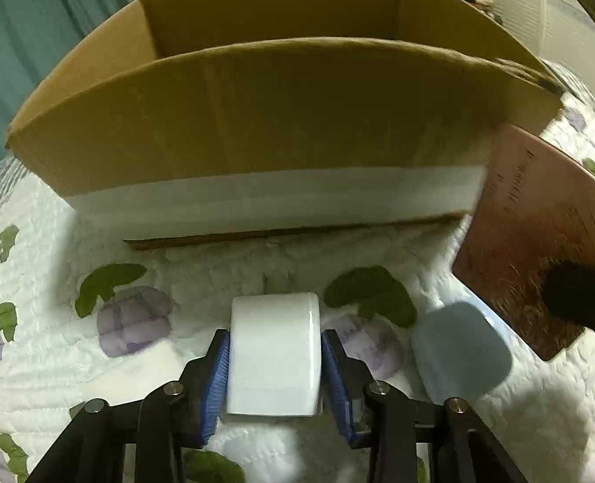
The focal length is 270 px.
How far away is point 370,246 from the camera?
0.462 feet

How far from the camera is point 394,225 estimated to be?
14.5cm

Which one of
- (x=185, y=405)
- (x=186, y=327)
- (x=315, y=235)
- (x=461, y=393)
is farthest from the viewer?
(x=315, y=235)

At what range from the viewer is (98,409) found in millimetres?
52

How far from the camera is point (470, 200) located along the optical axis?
11.8cm

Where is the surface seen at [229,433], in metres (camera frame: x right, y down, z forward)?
(-0.027, 0.081, 0.091)

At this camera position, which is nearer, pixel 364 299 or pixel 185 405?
pixel 185 405

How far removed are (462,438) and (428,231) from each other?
4.51 inches

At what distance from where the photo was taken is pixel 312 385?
0.302ft

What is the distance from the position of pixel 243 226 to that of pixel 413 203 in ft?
0.258

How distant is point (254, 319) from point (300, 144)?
2.81 inches

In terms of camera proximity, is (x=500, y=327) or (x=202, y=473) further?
(x=500, y=327)

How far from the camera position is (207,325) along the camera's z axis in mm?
121

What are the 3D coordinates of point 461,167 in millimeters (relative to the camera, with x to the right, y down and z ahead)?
(66, -31, 92)

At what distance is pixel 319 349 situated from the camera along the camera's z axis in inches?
4.04

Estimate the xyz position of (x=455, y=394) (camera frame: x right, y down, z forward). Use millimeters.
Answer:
(70, 62, 88)

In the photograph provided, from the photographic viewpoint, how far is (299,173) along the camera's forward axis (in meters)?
0.092

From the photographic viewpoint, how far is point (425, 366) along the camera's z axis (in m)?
0.102

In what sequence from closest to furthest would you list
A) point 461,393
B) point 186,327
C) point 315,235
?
point 461,393 < point 186,327 < point 315,235

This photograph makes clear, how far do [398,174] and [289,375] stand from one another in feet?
0.282

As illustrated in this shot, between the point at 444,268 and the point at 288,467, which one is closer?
the point at 288,467

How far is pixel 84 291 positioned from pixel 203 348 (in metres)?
0.088

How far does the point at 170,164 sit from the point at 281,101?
0.139 ft
